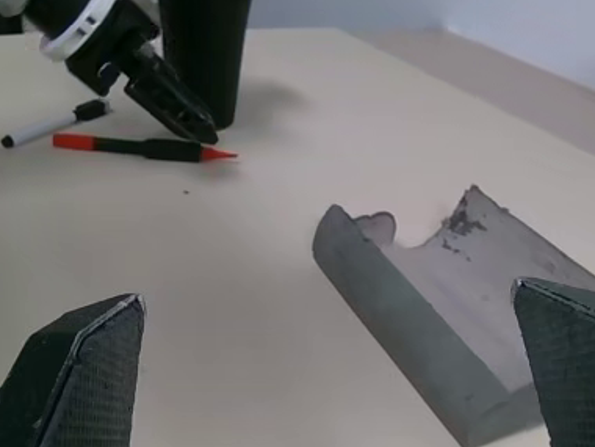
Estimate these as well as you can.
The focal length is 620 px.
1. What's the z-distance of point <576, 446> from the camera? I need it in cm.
8.1 centimetres
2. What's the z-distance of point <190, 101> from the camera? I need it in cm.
42.8 centimetres
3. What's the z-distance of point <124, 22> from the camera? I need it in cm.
39.4 centimetres
